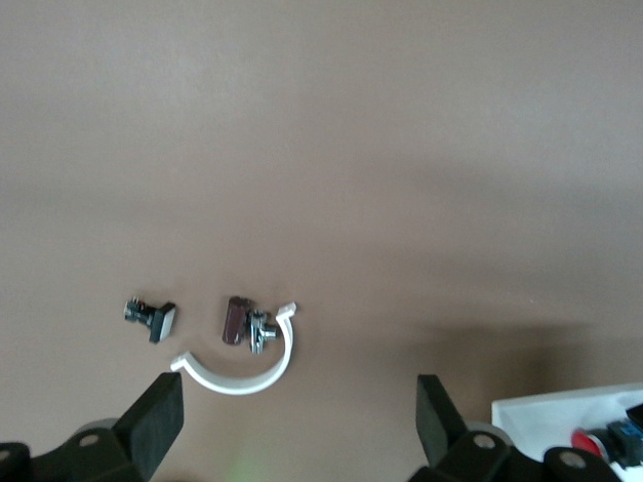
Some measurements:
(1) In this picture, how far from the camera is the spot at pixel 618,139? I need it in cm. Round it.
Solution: About 48 centimeters.
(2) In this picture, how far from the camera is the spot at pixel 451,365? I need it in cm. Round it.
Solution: About 57 centimeters.
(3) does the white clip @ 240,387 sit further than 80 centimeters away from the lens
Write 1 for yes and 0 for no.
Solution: 0
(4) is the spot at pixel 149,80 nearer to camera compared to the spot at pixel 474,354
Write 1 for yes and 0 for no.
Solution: 1
